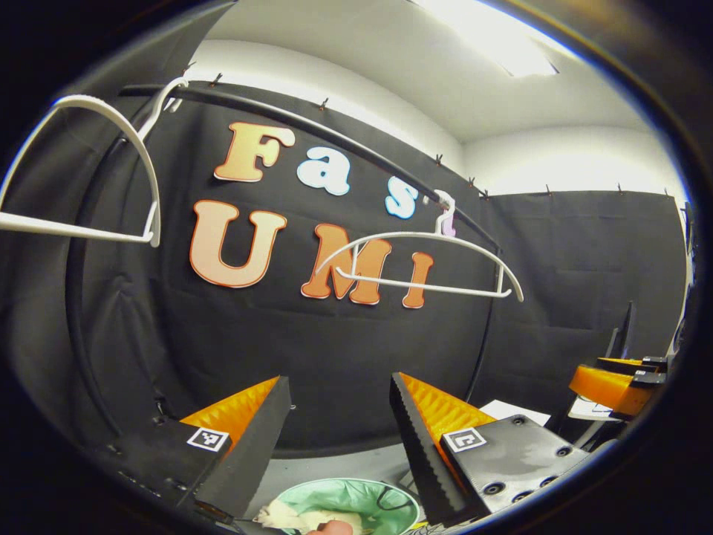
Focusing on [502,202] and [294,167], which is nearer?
[294,167]

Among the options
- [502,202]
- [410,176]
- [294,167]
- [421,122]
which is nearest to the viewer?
[410,176]

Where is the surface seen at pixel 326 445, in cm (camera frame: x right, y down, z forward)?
(-12.5, 96.2, 82.2)

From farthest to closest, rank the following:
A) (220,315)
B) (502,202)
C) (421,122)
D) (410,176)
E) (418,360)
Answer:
(421,122)
(502,202)
(418,360)
(220,315)
(410,176)

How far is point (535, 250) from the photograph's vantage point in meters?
1.135

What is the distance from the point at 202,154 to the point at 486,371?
1810 mm

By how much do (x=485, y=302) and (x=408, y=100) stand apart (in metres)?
2.899

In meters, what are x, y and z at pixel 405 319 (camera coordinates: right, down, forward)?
(0.228, 0.267, 1.049)

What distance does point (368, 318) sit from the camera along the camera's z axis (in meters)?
0.950

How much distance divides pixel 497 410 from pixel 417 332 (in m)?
0.642

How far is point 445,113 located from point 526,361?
10.740ft

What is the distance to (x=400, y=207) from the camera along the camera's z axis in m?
1.168

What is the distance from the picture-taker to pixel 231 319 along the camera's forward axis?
71.2 centimetres

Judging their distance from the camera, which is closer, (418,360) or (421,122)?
(418,360)

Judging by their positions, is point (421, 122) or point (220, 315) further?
point (421, 122)

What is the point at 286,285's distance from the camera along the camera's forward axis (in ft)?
2.668

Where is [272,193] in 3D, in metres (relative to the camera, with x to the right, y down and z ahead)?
(-0.313, -0.320, 0.820)

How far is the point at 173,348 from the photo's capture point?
62.5cm

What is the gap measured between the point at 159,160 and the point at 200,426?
1.012 m

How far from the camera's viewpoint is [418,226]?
4.010 feet

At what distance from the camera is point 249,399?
4.12 inches

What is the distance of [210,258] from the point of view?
2.269ft

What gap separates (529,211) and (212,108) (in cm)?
193.8
